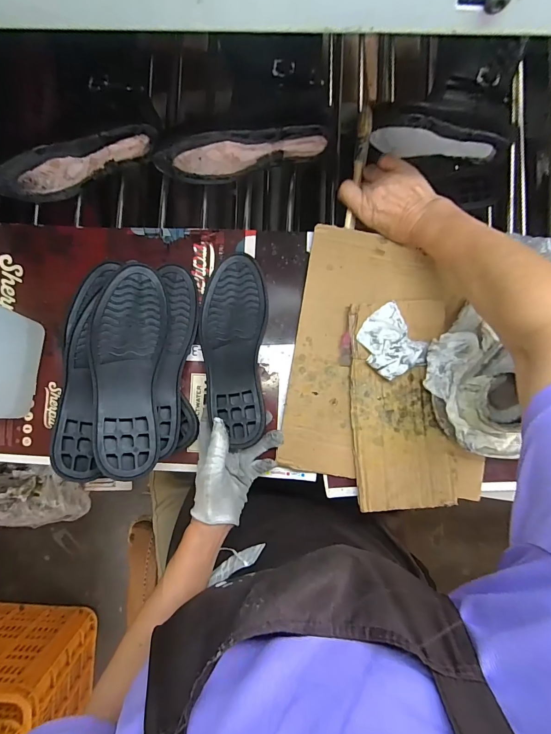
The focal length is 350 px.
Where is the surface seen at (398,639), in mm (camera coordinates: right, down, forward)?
(69, 158, 201)

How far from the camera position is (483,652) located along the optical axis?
0.629 feet

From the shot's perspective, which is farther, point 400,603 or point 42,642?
point 42,642

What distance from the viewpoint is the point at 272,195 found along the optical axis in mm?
742

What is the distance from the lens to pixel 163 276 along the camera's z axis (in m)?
0.45

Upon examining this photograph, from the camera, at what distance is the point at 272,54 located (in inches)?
20.04

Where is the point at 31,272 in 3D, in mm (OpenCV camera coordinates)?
(-343, -130, 469)

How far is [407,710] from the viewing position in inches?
6.67

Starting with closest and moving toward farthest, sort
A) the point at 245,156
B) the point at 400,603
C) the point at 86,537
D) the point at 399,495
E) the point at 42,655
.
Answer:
the point at 400,603 < the point at 399,495 < the point at 245,156 < the point at 42,655 < the point at 86,537

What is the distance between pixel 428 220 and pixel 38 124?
606mm

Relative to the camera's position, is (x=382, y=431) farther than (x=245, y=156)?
No

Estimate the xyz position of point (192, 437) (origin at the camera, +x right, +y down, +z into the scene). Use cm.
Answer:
(-10.8, 9.2, 43.5)

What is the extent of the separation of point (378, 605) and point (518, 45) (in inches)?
30.25

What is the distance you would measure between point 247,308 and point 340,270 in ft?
0.42

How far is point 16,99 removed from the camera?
530mm

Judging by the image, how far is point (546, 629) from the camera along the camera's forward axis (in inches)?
6.76

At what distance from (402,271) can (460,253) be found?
4.44 inches

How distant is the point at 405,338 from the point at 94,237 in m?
0.43

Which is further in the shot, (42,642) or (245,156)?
(42,642)

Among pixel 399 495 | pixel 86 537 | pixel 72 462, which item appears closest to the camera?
pixel 72 462

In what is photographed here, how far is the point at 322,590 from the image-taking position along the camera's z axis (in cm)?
23.9

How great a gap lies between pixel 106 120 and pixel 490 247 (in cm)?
50.6

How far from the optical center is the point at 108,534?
1.19 m
